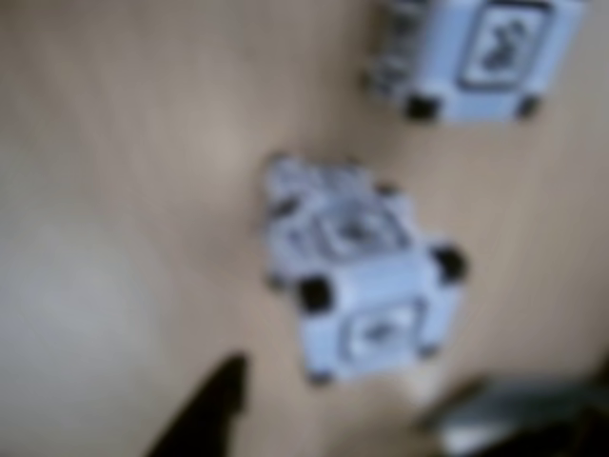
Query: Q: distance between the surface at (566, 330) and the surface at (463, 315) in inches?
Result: About 2.9 in, straight-line.
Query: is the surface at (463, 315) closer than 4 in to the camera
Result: No.
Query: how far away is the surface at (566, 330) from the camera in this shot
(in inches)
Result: Close to 6.5 in.
